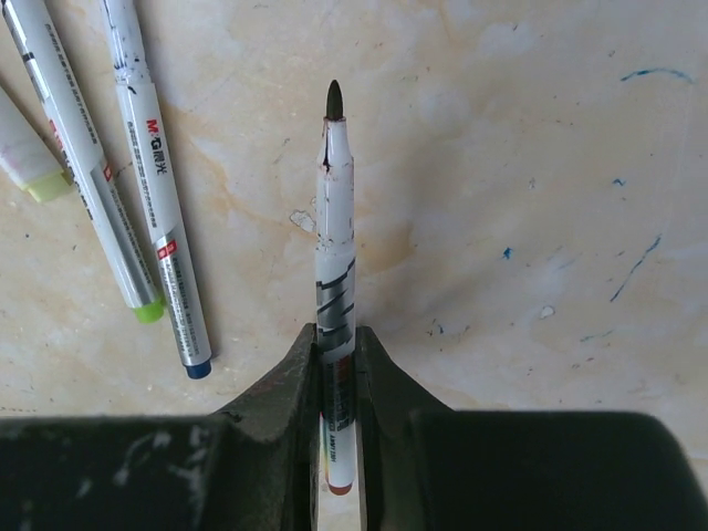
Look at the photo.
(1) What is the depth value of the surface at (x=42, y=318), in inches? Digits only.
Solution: 6.5
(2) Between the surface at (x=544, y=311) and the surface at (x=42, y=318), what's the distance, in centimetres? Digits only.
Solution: 18.4
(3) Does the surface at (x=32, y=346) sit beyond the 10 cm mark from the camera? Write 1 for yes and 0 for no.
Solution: 1
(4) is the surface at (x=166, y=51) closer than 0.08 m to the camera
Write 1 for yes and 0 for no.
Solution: 0
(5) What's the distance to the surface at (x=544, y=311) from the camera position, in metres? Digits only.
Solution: 0.142
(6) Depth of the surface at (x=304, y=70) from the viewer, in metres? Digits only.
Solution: 0.115
